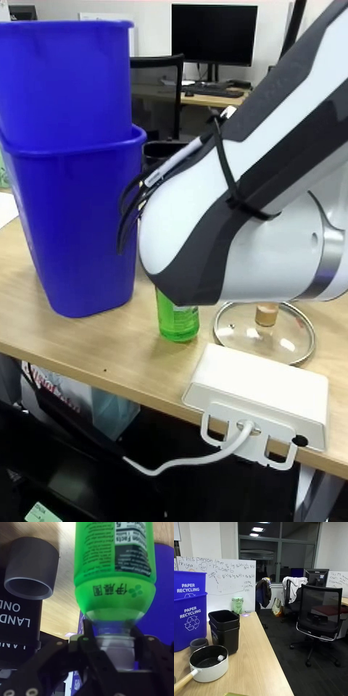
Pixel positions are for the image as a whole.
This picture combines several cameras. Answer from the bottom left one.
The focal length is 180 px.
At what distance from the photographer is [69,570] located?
38.8 centimetres

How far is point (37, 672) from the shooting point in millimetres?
90

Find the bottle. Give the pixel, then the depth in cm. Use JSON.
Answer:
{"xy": [114, 558], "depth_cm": 12.7}

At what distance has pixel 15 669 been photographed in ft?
1.079

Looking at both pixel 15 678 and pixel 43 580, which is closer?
pixel 15 678

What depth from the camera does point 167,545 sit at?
30.0 centimetres

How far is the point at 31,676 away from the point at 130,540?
11.2 centimetres

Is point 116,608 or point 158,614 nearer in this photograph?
point 116,608

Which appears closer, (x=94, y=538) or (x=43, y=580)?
(x=94, y=538)

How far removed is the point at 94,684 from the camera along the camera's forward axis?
8.3cm

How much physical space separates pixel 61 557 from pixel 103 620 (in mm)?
246

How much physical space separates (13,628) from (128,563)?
0.291 metres

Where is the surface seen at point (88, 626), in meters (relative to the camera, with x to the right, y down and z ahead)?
(0.001, 0.015, 0.148)

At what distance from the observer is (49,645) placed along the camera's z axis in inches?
4.53

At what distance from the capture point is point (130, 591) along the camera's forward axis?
126mm

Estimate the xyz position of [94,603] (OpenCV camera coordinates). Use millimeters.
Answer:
(5, -4, 133)

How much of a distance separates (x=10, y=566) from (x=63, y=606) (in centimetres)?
30.6

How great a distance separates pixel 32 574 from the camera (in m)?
0.278
